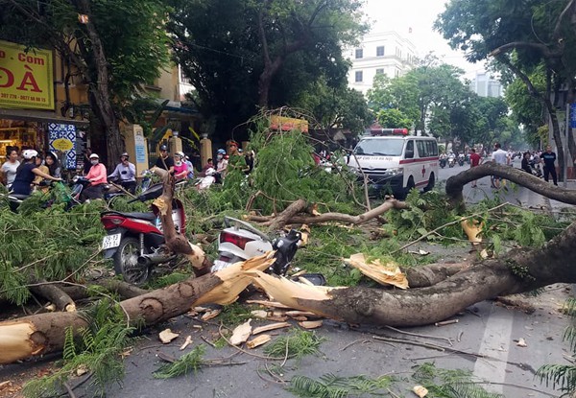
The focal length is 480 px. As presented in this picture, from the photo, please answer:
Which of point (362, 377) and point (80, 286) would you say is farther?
point (80, 286)

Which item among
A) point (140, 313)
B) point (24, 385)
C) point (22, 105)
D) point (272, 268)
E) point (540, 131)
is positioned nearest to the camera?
point (24, 385)

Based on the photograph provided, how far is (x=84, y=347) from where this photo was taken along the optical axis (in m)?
3.55

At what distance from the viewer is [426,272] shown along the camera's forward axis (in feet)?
16.4

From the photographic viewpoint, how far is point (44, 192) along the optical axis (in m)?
7.06

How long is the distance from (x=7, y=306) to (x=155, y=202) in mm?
1929

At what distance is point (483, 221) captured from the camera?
6.00m

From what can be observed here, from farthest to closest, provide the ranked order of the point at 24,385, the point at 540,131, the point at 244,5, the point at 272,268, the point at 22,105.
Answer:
the point at 540,131 > the point at 244,5 > the point at 22,105 > the point at 272,268 > the point at 24,385

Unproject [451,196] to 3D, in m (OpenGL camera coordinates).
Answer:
(2.75, 0.05, -8.09)

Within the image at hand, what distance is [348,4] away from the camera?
797 inches

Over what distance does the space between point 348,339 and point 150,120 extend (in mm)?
15229

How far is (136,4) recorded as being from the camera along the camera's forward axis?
12.2 meters

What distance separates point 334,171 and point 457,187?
2587mm

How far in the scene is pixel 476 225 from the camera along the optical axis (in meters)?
6.56

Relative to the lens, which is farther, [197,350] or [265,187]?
[265,187]

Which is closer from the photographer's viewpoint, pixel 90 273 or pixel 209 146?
pixel 90 273

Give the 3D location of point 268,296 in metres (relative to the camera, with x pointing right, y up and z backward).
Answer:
(-0.20, -1.00, -4.94)

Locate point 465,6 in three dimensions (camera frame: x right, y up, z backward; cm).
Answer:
(685, 746, -1864)

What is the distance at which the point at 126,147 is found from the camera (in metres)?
15.5

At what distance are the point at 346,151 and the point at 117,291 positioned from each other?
21.6ft

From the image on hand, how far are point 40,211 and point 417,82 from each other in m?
44.4

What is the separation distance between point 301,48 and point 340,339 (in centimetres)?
1848

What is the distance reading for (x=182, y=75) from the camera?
2455cm
